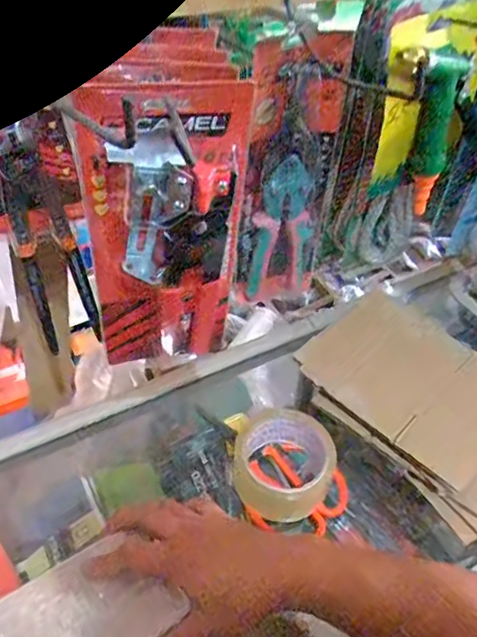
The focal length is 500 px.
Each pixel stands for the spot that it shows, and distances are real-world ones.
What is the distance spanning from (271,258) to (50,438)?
32.7 centimetres

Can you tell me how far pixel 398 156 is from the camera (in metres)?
0.502

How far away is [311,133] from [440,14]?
140 mm

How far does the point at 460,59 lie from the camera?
423mm

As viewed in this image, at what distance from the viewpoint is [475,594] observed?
335mm

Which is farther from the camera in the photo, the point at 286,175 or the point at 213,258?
the point at 286,175

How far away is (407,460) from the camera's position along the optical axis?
1.684 ft

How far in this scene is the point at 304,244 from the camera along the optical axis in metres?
0.569

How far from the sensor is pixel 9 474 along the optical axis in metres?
0.692

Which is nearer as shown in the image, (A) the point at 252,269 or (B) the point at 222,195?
(B) the point at 222,195

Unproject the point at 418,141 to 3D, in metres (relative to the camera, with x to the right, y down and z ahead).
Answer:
(0.178, -0.175, 0.492)

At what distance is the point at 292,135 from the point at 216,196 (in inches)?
7.56

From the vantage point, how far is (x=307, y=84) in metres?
0.447

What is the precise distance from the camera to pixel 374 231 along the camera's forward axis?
597 millimetres

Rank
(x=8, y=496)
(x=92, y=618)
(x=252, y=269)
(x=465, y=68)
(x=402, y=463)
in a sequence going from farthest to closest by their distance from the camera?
(x=8, y=496) → (x=252, y=269) → (x=402, y=463) → (x=465, y=68) → (x=92, y=618)

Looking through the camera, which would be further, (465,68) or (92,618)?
(465,68)

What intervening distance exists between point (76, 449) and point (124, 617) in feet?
1.205

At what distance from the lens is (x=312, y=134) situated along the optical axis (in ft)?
1.565

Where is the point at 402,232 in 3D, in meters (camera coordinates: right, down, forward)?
(0.195, -0.103, 0.597)

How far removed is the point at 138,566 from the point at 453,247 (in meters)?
0.505

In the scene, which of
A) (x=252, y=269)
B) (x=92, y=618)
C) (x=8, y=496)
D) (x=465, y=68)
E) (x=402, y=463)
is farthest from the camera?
(x=8, y=496)

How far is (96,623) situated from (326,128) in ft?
1.508

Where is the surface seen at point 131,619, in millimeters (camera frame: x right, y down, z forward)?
(-76, 216, 358)
